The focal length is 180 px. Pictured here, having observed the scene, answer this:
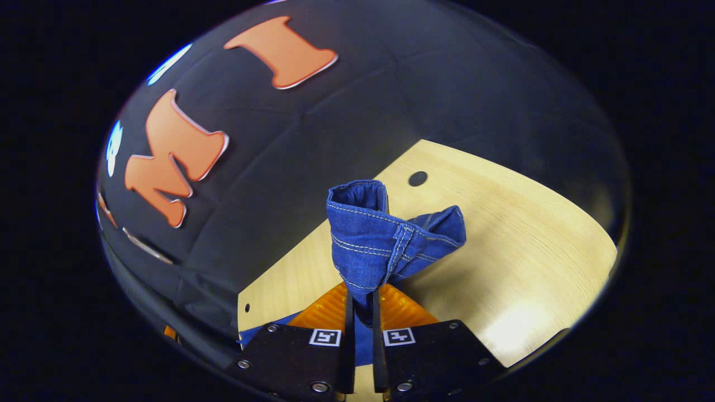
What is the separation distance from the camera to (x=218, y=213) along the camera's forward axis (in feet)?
1.341

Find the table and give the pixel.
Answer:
[530,251]

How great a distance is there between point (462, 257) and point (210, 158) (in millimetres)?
587

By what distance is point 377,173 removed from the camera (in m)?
0.579

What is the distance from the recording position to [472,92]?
1.249 ft

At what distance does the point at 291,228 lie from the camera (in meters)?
0.563

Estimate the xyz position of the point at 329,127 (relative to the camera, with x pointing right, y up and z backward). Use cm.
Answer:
(-7.2, 22.4, -41.1)

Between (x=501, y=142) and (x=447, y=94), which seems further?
(x=501, y=142)

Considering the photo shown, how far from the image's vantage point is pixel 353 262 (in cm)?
11.3

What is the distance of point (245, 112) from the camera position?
11.58 inches

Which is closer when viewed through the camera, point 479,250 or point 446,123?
point 479,250

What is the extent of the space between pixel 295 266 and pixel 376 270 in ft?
1.642

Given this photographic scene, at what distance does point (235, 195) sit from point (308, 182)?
0.708 ft

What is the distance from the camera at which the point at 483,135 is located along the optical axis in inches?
19.32

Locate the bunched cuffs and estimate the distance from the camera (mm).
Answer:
(385, 234), 105 mm

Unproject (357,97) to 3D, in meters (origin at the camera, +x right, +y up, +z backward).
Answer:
(-0.002, 0.313, -0.382)

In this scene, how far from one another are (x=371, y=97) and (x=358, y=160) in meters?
0.214

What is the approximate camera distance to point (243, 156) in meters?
0.358
